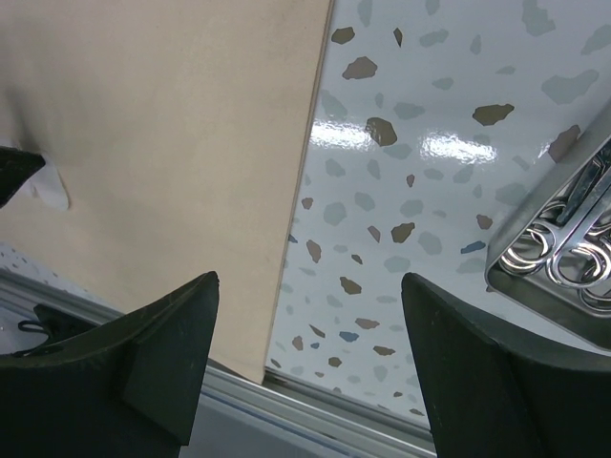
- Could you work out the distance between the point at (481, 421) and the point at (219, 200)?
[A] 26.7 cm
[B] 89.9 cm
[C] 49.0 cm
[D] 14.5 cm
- [A]
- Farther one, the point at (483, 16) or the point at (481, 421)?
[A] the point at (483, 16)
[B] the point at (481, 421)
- [A]
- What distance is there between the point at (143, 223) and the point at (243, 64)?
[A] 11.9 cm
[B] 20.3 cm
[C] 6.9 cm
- [B]
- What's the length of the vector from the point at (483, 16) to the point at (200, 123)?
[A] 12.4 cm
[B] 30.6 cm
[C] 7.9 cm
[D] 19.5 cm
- [D]
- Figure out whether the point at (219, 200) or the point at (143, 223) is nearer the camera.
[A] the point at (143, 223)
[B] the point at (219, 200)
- [B]
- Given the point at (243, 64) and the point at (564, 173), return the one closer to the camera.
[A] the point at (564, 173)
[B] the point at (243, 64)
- [A]
